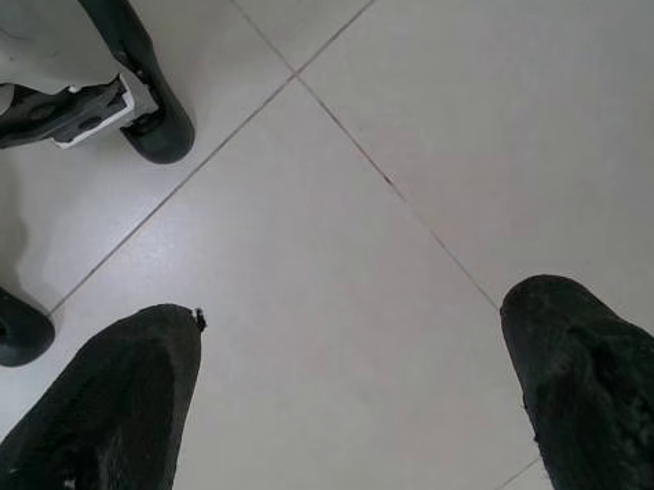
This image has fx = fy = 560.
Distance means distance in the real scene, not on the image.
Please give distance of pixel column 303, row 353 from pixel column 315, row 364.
Approximately 2.2 centimeters.
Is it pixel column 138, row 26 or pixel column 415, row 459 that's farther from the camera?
Pixel column 415, row 459, I'd say.
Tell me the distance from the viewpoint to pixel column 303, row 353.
Approximately 67.9 centimeters.
